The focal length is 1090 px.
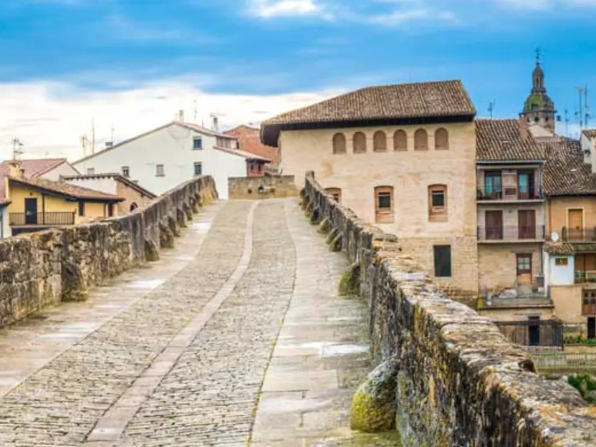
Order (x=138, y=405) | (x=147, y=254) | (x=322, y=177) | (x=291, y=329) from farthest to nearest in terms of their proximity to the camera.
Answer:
(x=322, y=177) > (x=147, y=254) > (x=291, y=329) > (x=138, y=405)

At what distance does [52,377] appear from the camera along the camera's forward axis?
11.1m

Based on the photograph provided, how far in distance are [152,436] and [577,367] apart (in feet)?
146

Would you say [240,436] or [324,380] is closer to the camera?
[240,436]

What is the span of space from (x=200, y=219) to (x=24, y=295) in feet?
76.8

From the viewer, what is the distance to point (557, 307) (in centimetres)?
5944

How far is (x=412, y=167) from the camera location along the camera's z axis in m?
59.1

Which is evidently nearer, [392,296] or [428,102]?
[392,296]

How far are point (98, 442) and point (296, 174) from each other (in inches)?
1958

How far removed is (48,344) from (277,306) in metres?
4.56

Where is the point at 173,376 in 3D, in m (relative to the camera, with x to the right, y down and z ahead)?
(-1.31, 1.62, 11.46)

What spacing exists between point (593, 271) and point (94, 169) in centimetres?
3712

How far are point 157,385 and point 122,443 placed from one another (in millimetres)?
2141

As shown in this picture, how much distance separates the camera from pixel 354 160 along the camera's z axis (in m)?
59.1

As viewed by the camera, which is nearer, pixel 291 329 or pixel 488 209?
pixel 291 329

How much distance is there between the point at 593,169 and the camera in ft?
211

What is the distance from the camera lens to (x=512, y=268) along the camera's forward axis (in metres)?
62.5

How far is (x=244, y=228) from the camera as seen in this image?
3494cm

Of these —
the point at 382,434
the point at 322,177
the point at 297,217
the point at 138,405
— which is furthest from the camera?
the point at 322,177

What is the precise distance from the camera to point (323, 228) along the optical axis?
31.2 metres

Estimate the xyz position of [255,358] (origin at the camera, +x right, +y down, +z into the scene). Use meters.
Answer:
(-0.48, 1.51, 12.16)

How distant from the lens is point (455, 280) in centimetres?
6096

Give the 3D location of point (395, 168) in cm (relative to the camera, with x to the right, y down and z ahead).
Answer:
(532, -298, 5912)
